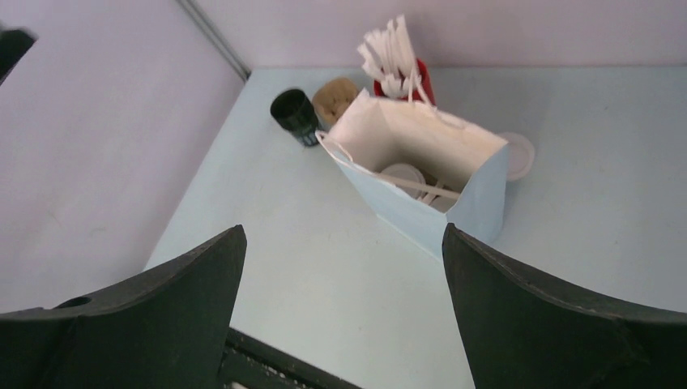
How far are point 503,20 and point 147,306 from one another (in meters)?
0.787

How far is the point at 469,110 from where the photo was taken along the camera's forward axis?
0.747m

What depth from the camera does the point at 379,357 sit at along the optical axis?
1.938ft

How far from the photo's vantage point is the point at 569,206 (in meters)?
0.589

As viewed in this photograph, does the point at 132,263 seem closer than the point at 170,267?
No

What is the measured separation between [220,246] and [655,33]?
81.6 cm

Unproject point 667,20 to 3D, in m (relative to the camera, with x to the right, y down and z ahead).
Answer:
(0.538, -0.292, 0.582)

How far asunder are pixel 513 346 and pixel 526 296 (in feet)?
0.053

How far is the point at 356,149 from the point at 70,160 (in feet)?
2.143

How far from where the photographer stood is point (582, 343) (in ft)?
0.203

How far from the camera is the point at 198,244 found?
2.801 feet

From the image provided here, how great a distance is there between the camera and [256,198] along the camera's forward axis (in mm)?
852

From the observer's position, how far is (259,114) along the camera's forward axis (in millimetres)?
989

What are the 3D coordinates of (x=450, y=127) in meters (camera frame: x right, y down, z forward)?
(0.132, -0.085, 0.441)

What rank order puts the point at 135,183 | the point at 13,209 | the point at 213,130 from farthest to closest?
the point at 213,130 > the point at 135,183 > the point at 13,209

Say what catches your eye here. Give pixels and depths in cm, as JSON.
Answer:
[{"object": "loose white lid disc", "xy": [518, 153], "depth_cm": 64.1}, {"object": "takeout coffee", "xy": [403, 173], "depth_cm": 59.4}]

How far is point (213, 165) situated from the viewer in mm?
962

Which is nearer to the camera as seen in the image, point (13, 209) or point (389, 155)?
point (389, 155)
